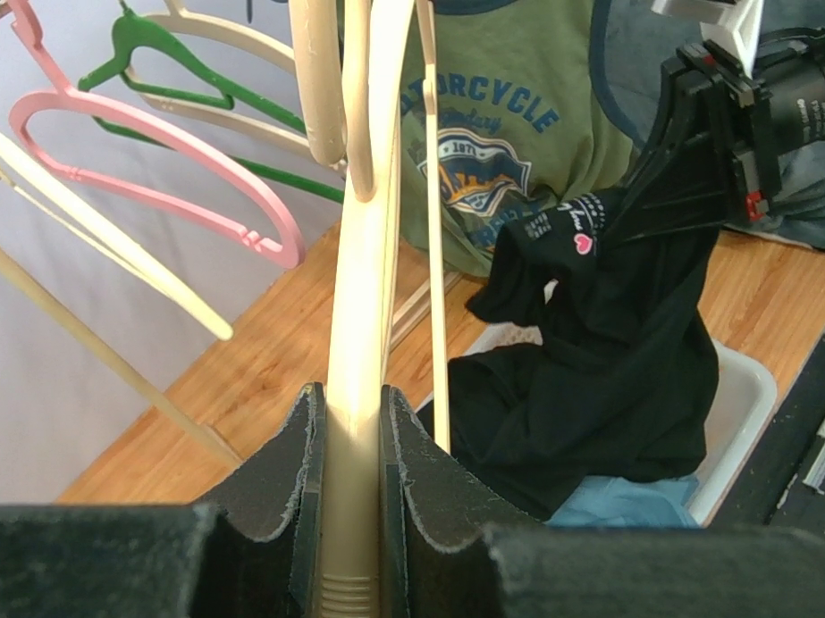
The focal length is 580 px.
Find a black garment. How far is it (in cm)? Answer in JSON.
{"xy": [584, 413], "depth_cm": 48.5}
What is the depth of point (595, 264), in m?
0.41
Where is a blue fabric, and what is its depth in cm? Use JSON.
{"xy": [611, 501], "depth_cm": 47.3}
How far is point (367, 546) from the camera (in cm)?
11.5
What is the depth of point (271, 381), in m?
0.85
